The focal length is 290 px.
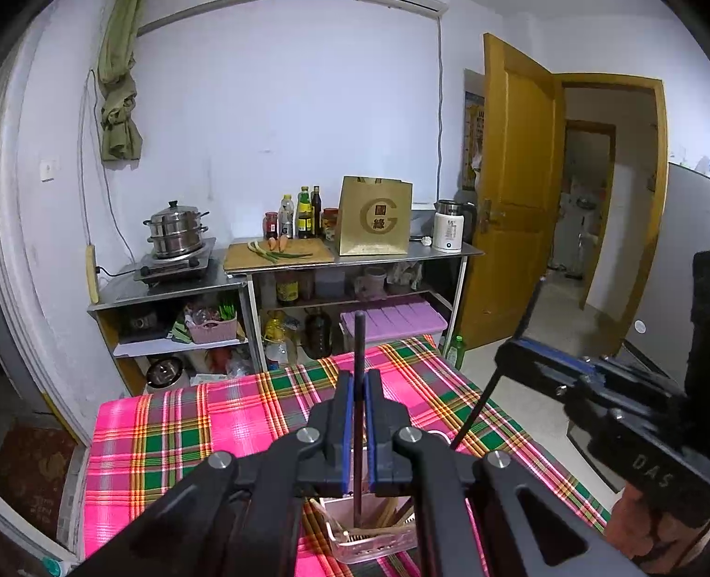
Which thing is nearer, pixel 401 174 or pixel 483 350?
pixel 401 174

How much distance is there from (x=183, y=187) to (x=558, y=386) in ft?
5.08

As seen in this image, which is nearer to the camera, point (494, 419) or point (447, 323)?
point (494, 419)

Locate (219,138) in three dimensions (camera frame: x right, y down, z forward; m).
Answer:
(-0.663, -0.746, 1.154)

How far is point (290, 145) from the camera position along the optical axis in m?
1.29

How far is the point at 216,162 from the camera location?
47.28 inches

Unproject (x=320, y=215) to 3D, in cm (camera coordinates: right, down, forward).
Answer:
(-17.9, -37.7, 144.3)

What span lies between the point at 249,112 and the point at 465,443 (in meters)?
1.53

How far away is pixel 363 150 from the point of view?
4.640 ft

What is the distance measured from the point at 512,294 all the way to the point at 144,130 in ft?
7.80

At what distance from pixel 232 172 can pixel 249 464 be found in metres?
1.46

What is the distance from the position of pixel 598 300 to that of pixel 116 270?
390.5cm

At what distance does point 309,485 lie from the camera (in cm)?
6.2

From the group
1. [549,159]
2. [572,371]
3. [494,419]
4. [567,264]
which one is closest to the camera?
[572,371]

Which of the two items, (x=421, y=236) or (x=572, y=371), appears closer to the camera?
(x=572, y=371)

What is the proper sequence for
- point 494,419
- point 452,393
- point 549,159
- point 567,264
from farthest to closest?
point 567,264 > point 549,159 > point 452,393 > point 494,419

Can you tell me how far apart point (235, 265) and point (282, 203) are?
1.663 ft

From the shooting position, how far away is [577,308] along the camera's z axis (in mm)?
2377

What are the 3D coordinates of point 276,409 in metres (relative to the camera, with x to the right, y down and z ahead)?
(-0.142, 0.217, 0.470)

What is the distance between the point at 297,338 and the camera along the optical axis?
1560 mm

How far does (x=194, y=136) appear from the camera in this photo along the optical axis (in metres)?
1.10

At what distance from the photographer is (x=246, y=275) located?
104.0cm

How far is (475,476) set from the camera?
60 mm
